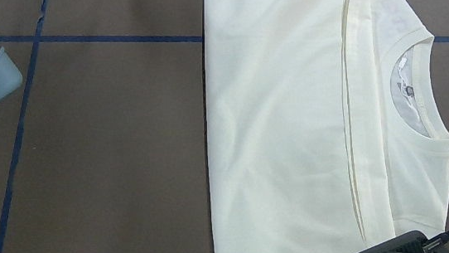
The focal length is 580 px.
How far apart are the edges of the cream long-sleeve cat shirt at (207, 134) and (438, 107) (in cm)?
34.0
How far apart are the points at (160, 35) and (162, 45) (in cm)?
1.8
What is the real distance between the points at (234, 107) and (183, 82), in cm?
9.5
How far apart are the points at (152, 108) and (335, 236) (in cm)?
32.9
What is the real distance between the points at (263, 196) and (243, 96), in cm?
15.2
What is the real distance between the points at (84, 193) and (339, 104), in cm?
38.3
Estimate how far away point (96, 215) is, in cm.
79.9
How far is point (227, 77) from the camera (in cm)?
86.4
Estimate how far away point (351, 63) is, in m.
0.871
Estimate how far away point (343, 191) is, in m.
0.808
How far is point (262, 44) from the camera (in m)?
0.869
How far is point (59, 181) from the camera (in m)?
0.817
